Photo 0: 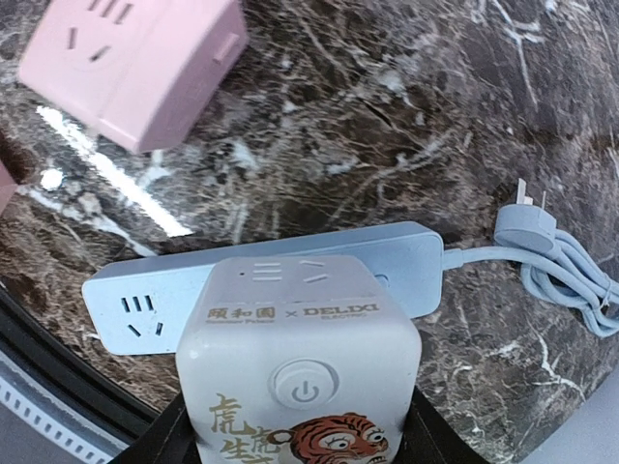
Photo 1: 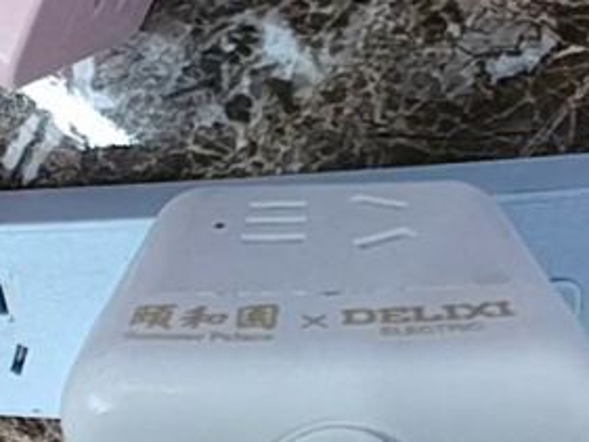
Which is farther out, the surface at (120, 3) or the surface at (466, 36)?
The surface at (466, 36).
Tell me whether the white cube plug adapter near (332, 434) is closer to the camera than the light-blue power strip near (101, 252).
Yes.
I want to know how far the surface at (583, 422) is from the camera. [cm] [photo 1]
6.6 cm.
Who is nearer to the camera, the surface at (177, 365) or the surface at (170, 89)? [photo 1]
The surface at (177, 365).
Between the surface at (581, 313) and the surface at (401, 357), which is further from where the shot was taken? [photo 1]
The surface at (581, 313).
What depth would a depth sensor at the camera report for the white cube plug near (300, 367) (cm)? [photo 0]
6.6 cm.
